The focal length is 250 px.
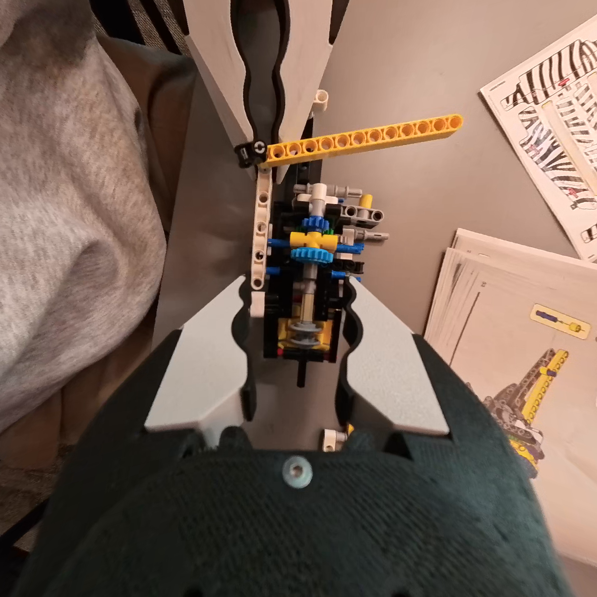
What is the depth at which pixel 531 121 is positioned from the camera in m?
0.175

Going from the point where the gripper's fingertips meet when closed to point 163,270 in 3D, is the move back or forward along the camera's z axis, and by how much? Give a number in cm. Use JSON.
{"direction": "forward", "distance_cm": 3.2}

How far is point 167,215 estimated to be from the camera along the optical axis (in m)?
0.201

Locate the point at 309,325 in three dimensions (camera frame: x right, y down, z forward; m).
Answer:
(0.006, 0.015, 0.138)

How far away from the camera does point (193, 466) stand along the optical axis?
0.050 metres

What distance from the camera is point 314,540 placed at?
0.136ft

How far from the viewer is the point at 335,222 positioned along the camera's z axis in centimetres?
14.1

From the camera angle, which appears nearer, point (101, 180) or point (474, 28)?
point (101, 180)

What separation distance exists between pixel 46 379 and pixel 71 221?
0.102 meters

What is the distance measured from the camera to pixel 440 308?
0.586 feet

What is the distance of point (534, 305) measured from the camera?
0.177 metres

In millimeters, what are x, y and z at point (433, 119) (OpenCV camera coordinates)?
(67, -89, 124)

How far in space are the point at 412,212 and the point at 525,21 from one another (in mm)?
151

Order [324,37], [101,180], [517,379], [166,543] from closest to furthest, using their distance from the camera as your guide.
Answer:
1. [166,543]
2. [324,37]
3. [101,180]
4. [517,379]

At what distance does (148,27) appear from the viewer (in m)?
0.792

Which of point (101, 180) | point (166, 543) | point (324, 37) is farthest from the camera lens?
point (101, 180)

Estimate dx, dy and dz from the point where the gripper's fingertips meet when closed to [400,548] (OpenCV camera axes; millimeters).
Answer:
(17, 55, -112)

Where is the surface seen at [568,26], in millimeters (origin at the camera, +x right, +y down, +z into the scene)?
(186, -188, 173)

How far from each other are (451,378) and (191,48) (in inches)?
6.47

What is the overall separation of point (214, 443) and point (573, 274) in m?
0.249

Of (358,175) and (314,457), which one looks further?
(358,175)

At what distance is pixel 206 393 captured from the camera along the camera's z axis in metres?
0.069

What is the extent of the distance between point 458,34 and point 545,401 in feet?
0.856

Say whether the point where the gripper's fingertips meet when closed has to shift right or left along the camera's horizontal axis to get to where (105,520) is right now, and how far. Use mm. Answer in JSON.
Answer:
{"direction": "left", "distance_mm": 34}

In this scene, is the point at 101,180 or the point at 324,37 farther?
the point at 101,180

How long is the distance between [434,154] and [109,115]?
21.4 cm

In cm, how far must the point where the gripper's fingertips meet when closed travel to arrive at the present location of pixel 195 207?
9.6
